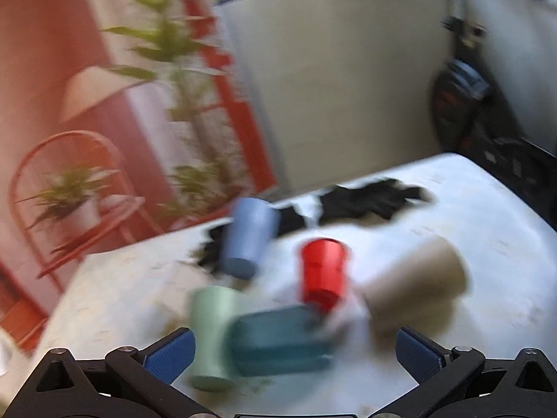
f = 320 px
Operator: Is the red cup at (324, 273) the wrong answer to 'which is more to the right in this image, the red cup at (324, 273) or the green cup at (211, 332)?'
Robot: no
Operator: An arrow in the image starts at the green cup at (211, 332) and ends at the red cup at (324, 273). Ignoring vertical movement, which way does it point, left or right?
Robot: right
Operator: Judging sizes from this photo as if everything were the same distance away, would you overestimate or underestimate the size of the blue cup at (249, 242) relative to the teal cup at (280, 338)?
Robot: underestimate
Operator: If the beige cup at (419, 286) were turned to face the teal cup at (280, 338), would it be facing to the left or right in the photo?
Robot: left
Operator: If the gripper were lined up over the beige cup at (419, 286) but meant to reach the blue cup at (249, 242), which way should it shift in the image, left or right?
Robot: left
